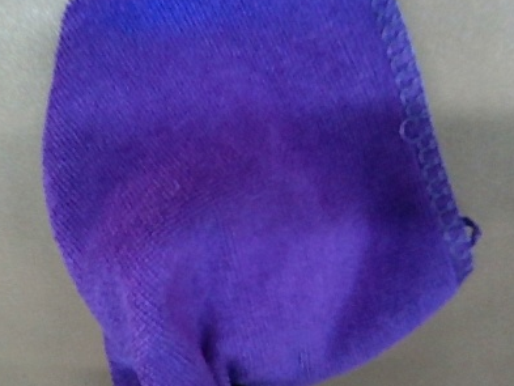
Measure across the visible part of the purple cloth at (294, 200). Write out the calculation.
Physical size ≈ 10.6 cm
Edges: (70, 274), (438, 153)
Size in pixels = √((438 − 70)² + (274 − 153)²) = 387 px
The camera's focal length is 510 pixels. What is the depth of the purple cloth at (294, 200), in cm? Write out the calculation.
Depth = focal length × physical size ÷ size in pixels = 510 × 10.6 ÷ 387 = 14.0 cm
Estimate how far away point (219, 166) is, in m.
0.13
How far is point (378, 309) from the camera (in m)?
0.14
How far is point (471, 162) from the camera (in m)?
0.14
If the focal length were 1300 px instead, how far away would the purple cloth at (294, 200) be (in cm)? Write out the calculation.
Depth = focal length × physical size ÷ size in pixels = 1300 × 10.6 ÷ 387 = 35.6 cm
